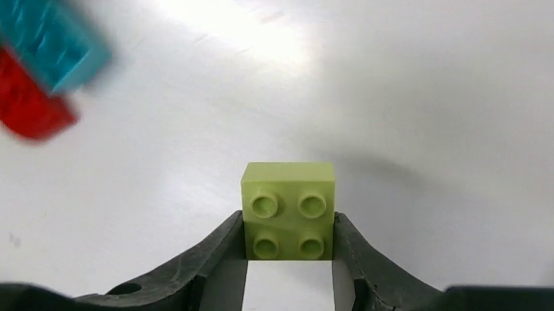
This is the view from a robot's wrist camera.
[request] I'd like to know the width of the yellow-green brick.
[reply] 3.1 centimetres
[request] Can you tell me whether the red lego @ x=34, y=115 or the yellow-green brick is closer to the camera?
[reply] the yellow-green brick
